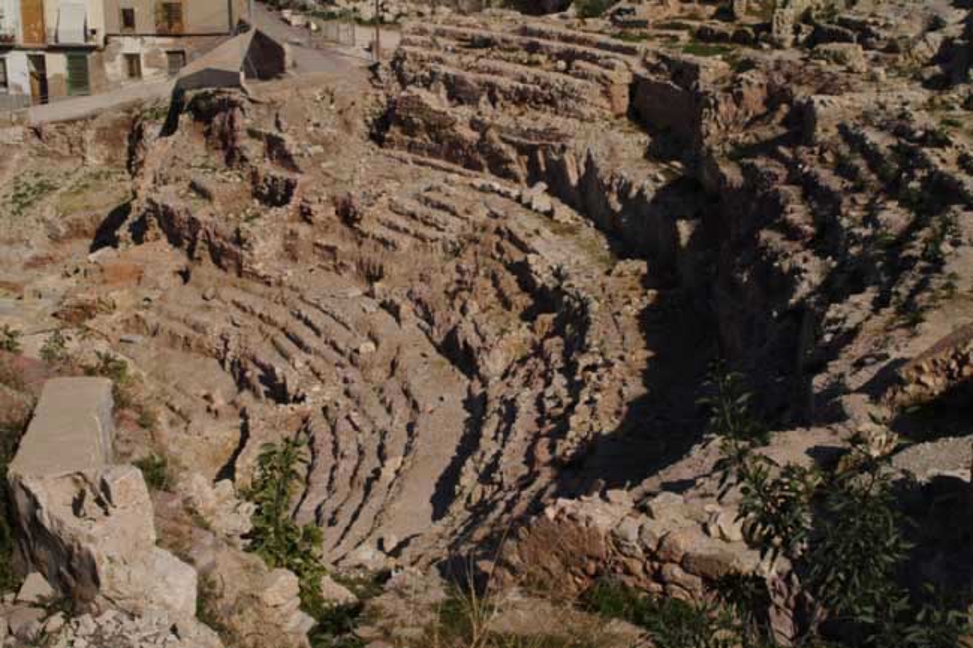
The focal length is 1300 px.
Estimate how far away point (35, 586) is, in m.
9.812
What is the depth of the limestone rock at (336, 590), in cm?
1209.4
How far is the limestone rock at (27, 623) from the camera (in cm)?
941.4
